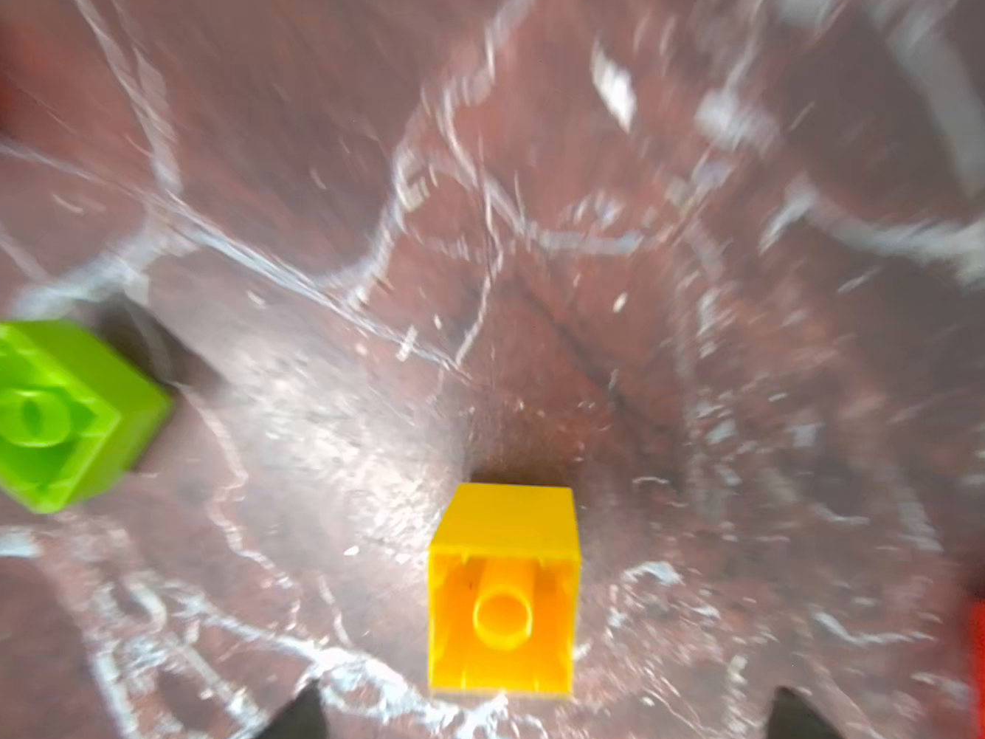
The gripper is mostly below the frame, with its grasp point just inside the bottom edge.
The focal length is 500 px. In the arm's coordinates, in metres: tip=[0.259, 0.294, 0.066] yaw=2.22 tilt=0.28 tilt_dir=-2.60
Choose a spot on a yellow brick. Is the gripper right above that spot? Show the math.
Yellow brick: at (500, 592)
Spot straight below the gripper: (544, 659)
Offset right in the image ≈ -0.010 m
Offset up in the image ≈ 0.015 m
Image right, in the arm's axes = (cos(yaw), sin(yaw)) = (cos(2.22), sin(2.22)) = (-0.605, 0.797)
Image up, in the arm's axes = (-sin(yaw), cos(yaw)) = (-0.797, -0.605)
Move = offset right × image right + offset up × image up = -0.010 × (-0.605, 0.797) + 0.015 × (-0.797, -0.605) = (-0.006, -0.017) m
Target = tip + move = (0.259, 0.294) + (-0.006, -0.017) = (0.253, 0.277) m
Distance to move = √((-0.006)² + (-0.017)²) = 0.018 m
Lined up (within 0.02 m)? 0.018 < 0.02, so yes
